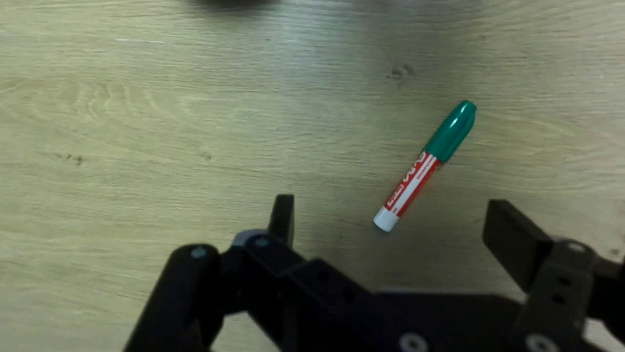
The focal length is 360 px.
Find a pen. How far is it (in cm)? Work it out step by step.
Pixel: (454, 128)
Opposite edges: (381, 229), (472, 103)
Span in pixels = sqrt((472 - 381)^2 + (229 - 103)^2) = 155 px
Physical span ≈ 12.7 cm
Depth = focal length * physical span / span in pixels = 360 * 12.7 / 155 = 29.5 cm
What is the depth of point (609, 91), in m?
0.283
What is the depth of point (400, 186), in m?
0.308
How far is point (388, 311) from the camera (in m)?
0.077
